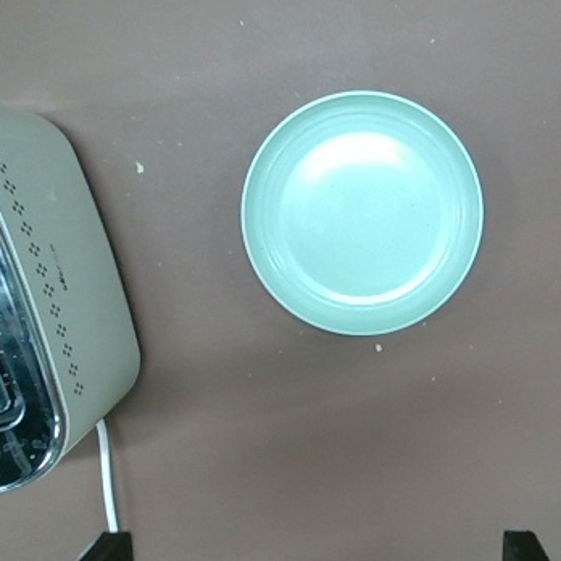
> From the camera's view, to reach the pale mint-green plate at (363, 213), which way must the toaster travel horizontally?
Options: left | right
right
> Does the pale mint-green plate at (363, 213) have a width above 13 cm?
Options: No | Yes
Yes
